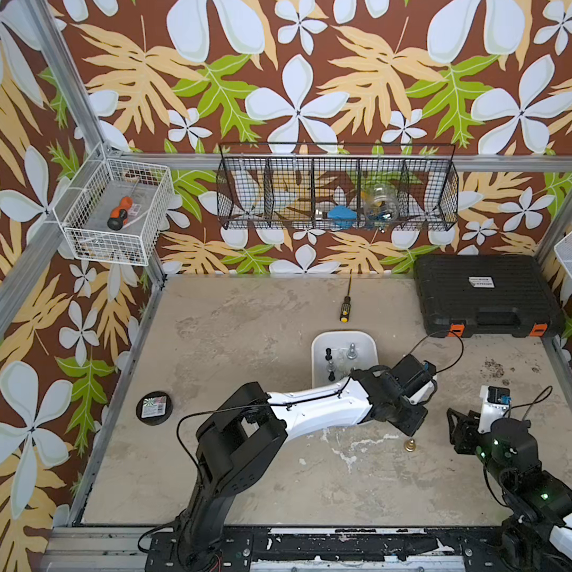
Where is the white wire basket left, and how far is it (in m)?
(84, 210), 0.835 m
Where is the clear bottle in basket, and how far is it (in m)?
(380, 208), 0.987 m
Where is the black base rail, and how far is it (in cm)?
(474, 555), 75.3 cm
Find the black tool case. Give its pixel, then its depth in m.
(469, 296), 1.111 m
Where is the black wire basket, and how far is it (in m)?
(394, 188), 0.992 m
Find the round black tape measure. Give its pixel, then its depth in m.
(152, 407), 0.932 m
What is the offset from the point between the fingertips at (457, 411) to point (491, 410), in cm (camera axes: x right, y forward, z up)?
2.8, -10.4, 2.9
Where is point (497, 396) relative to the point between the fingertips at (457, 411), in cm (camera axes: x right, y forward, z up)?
3.2, -12.3, 5.9
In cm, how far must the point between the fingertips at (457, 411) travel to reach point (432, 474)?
15.1
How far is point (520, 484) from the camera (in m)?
0.63
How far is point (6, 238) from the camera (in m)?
0.66
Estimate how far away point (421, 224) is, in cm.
112.0
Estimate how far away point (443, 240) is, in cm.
118.2
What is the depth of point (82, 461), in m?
0.89
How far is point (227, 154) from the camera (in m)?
0.94
